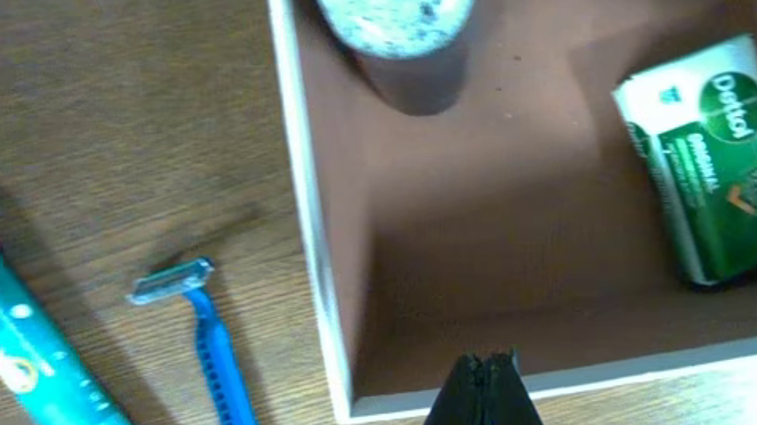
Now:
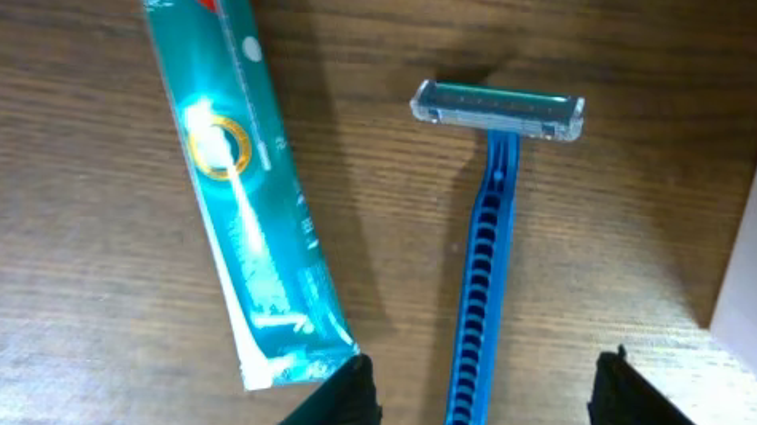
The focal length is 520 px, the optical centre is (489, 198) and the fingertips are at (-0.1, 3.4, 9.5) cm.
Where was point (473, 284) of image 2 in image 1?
[216, 390]
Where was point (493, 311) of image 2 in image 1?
[233, 402]
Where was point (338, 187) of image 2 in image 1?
[120, 362]
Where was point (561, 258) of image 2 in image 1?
[279, 348]
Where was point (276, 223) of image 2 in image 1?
[69, 404]
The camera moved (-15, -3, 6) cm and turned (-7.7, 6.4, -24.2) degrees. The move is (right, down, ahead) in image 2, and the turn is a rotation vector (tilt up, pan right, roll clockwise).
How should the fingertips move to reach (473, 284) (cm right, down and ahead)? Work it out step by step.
Same point in image 1: (216, 390)
Lens distortion: small
Corrected for the turn = (216, 390) rotated by (7.7, -6.4, 24.2) degrees = (102, 182)
Parallax in x = 102 − 473 = -371 px
Pixels from centre = 102 − 489 = -387 px
Depth = (focal length × move right − pixels from centre × move ahead) / parallax = (520 × (-15) − (-387) × 6) / (-371) = (-7800 − (-2322)) / (-371) = -5478 / (-371) = 14.8 cm
Right of the camera = (x − centre x) × depth / focal length = (473 − 489) × 14.8 / 520 = -0.5 cm
Down from the camera = (y − centre y) × depth / focal length = (284 − 198) × 14.8 / 520 = 2.4 cm
Offset = (right, down, depth) − fingertips = (-0.5, 2.4, 14.8) − (-0.1, 3.4, 9.5) = (-0.4, -1.0, 5.3) cm
Between the fingers? no
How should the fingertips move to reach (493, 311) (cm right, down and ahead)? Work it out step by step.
Same point in image 1: (233, 402)
Lens distortion: small
Corrected for the turn = (233, 402) rotated by (7.7, -6.4, 24.2) degrees = (116, 200)
Parallax in x = 116 − 493 = -377 px
Pixels from centre = 116 − 489 = -373 px
Depth = (focal length × move right − pixels from centre × move ahead) / parallax = (520 × (-15) − (-373) × 6) / (-377) = (-7800 − (-2238)) / (-377) = -5562 / (-377) = 14.8 cm
Right of the camera = (x − centre x) × depth / focal length = (493 − 489) × 14.8 / 520 = 0.1 cm
Down from the camera = (y − centre y) × depth / focal length = (311 − 198) × 14.8 / 520 = 3.2 cm
Offset = (right, down, depth) − fingertips = (0.1, 3.2, 14.8) − (-0.1, 3.4, 9.5) = (0.2, -0.2, 5.3) cm
Between the fingers? no
